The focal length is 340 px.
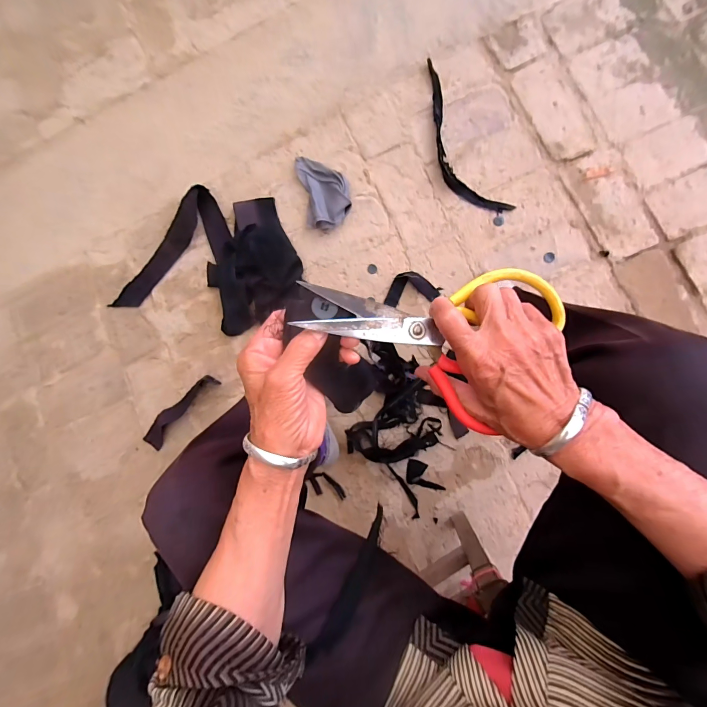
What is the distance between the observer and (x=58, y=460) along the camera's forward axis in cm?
83.3

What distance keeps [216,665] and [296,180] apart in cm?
85.0

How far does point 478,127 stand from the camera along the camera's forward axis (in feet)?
2.50

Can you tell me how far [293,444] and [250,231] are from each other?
0.66 meters

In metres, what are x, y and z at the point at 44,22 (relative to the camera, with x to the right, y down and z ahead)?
(-0.856, -0.919, 0.944)

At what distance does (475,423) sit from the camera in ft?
0.92

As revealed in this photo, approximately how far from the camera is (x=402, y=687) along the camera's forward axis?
0.32 m

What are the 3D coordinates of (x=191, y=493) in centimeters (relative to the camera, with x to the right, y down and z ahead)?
(-14.9, 12.9, 31.3)

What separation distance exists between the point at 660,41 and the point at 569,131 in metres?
0.27

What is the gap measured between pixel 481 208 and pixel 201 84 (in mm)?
771

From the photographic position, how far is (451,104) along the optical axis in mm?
775

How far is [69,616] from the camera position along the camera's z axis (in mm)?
814

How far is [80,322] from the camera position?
85.6 cm

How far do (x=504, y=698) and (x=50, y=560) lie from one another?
1044 mm

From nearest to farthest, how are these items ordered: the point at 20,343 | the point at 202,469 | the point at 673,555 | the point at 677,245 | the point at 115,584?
the point at 673,555, the point at 202,469, the point at 677,245, the point at 115,584, the point at 20,343

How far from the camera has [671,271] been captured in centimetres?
69.2

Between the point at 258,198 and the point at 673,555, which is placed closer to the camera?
the point at 673,555

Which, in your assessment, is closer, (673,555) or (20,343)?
(673,555)

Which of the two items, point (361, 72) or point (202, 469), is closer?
point (202, 469)

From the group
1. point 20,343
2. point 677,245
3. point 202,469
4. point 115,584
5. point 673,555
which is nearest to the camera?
point 673,555

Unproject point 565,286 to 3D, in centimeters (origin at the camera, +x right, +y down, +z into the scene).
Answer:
(44.5, -14.1, 71.3)

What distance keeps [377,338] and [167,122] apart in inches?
37.88

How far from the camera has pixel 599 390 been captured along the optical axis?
303 millimetres
